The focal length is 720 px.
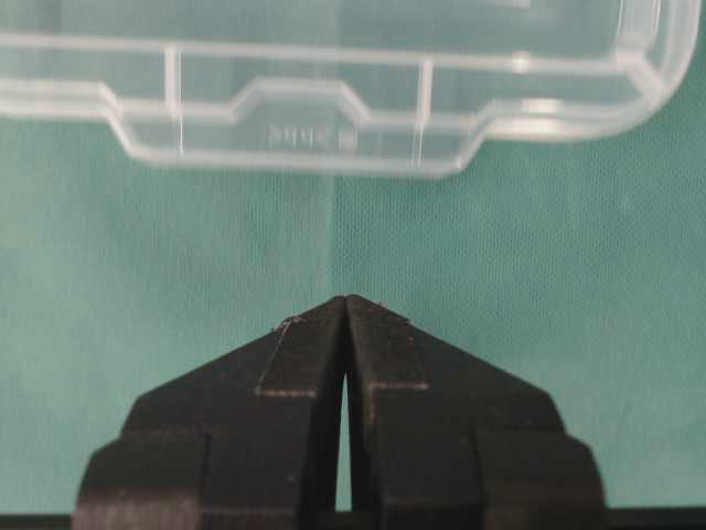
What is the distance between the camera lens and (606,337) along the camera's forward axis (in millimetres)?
207

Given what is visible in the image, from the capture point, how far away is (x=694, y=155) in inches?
7.80

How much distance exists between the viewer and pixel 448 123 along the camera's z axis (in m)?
0.189

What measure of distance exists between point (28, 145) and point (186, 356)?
0.233 ft

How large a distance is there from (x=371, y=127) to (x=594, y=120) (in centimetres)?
6.0

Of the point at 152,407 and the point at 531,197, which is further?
the point at 531,197

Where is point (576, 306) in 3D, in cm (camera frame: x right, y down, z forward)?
(6.5, 0.9, 20.5)

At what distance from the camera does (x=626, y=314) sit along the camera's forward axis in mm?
206

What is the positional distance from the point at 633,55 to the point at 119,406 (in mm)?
171

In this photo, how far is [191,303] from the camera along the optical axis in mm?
200

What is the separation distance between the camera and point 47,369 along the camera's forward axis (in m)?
0.203

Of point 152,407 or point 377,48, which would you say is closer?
point 152,407

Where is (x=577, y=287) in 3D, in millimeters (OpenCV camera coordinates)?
(65, 4, 204)

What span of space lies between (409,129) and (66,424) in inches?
5.07

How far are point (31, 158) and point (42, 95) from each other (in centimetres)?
1.7

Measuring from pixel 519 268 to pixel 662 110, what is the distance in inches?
2.25

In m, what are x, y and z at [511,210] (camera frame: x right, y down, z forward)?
(0.045, -0.018, 0.199)

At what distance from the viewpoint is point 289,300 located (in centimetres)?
20.1

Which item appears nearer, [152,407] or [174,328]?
[152,407]

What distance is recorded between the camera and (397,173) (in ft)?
0.639

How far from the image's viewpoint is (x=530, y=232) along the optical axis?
0.200m
